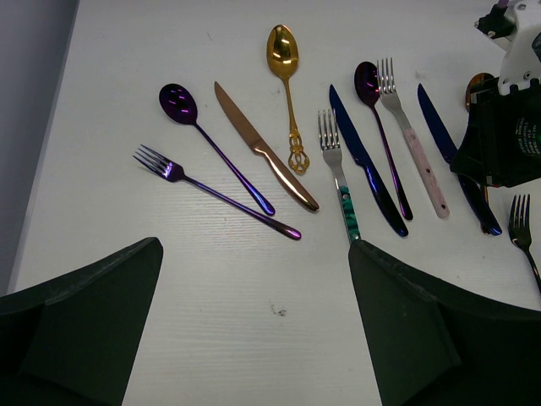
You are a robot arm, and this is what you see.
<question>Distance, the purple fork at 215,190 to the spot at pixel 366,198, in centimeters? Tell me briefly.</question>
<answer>approx 17.6 cm</answer>
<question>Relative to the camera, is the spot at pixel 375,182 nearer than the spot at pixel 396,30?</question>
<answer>Yes</answer>
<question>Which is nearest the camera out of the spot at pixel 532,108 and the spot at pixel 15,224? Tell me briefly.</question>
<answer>The spot at pixel 532,108 is closer.</answer>
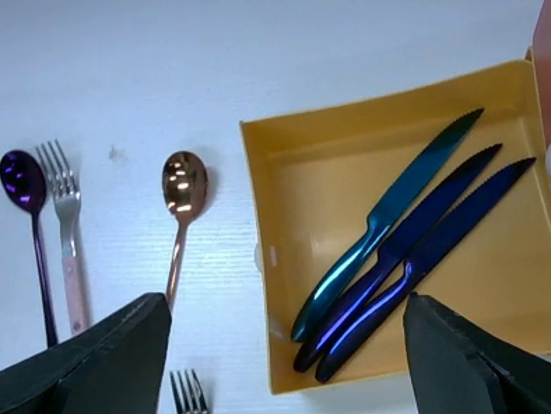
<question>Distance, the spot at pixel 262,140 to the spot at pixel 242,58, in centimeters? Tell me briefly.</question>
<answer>approx 9.9 cm</answer>
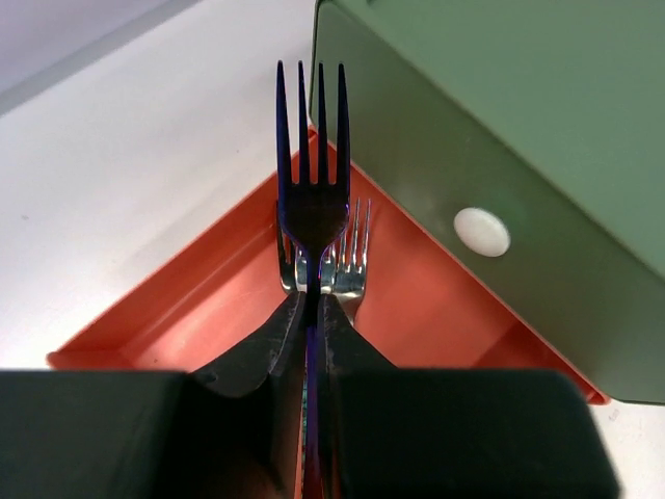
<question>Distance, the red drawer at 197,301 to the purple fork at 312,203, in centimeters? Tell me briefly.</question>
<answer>approx 13.8 cm</answer>
